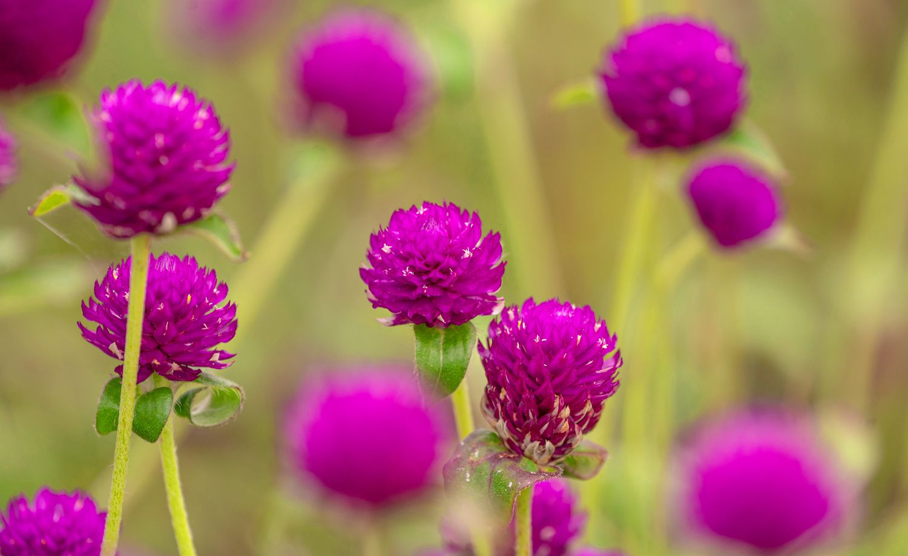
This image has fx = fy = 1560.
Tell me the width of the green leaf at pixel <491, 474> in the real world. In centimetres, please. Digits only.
1
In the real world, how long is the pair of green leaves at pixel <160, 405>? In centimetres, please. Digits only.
2
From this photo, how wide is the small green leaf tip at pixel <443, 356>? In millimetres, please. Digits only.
8
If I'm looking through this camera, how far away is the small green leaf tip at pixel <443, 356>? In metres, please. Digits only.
0.22
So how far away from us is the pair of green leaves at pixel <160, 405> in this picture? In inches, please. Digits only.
9
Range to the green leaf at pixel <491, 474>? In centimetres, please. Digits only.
22
